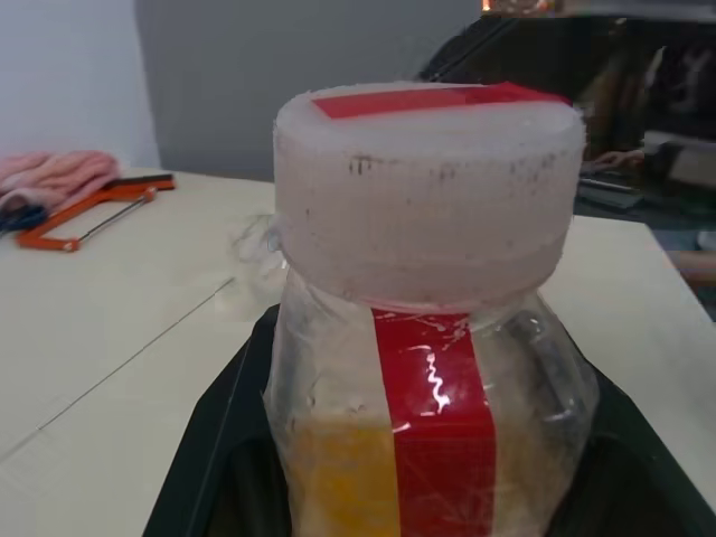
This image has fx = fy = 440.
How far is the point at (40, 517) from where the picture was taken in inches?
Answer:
The depth of the point at (40, 517) is 7.7 inches.
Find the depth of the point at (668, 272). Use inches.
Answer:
As far as I can tell, the point at (668, 272) is 17.1 inches from the camera.
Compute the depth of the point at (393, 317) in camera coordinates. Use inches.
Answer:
The camera sees the point at (393, 317) at a depth of 2.4 inches.
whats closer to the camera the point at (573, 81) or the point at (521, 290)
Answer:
The nearer to the camera, of the point at (573, 81) and the point at (521, 290), is the point at (521, 290).
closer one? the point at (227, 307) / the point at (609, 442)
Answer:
Looking at the point at (227, 307) and the point at (609, 442), what sits nearer the lens is the point at (609, 442).
